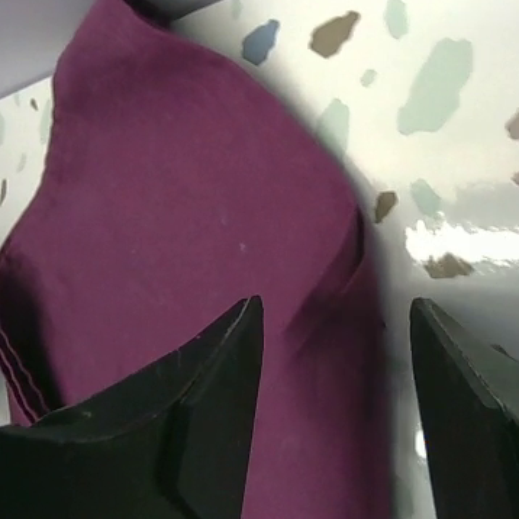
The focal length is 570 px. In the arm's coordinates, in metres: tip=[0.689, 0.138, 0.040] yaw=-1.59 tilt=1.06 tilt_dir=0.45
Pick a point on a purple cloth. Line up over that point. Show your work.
Purple cloth: at (187, 199)
Going straight down, the gripper lands at: (357, 309)
Gap right in the image ≈ -0.079 m
Gap up in the image ≈ 0.035 m
Image right, in the arm's axes = (cos(yaw), sin(yaw)) = (cos(-1.59), sin(-1.59)) = (-0.019, -1.000)
Image up, in the arm's axes = (-sin(yaw), cos(yaw)) = (1.000, -0.019)
Move = gap right · image right + gap up · image up = -0.079 · (-0.019, -1.000) + 0.035 · (1.000, -0.019) = (0.037, 0.078) m
Target = tip + move = (0.689, 0.138) + (0.037, 0.078) = (0.726, 0.216) m
Distance to move = √(0.037² + 0.078²) = 0.086 m
Lined up before the move (within 0.02 m)? 0.086 ≥ 0.02, so no
